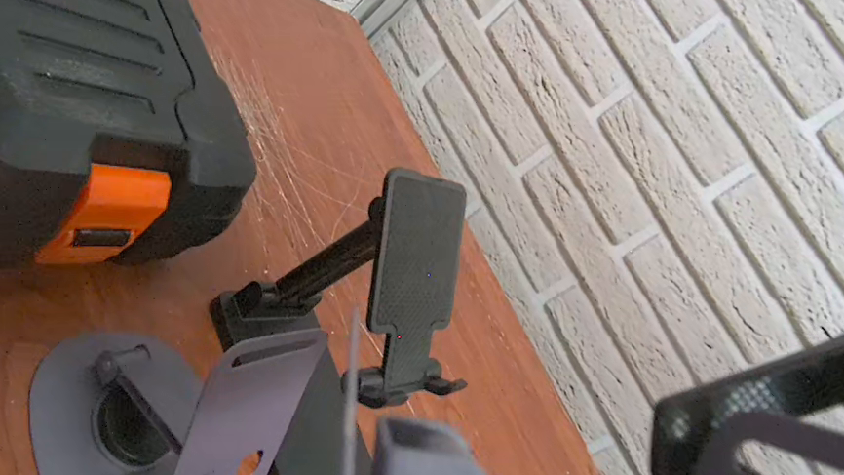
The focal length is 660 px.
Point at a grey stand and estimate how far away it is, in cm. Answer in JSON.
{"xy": [146, 438], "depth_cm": 26.8}
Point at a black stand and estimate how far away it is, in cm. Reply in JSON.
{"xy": [405, 239], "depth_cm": 29.0}
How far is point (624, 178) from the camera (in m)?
0.63
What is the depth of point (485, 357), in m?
0.55
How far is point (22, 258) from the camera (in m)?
0.25
